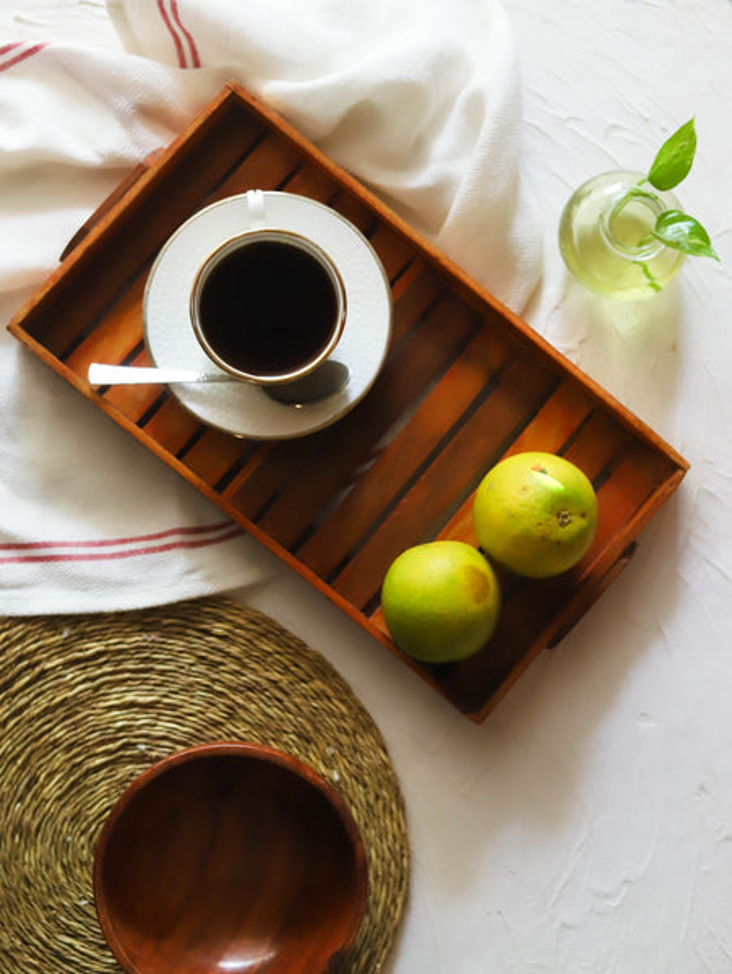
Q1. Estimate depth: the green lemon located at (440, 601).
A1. ~88.1 cm

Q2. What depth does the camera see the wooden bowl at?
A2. ~94.8 cm

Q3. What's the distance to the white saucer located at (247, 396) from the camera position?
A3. ~91.3 cm

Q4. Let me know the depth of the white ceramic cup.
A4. ~89.1 cm

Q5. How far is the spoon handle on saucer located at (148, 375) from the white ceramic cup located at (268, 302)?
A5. ~8.2 cm

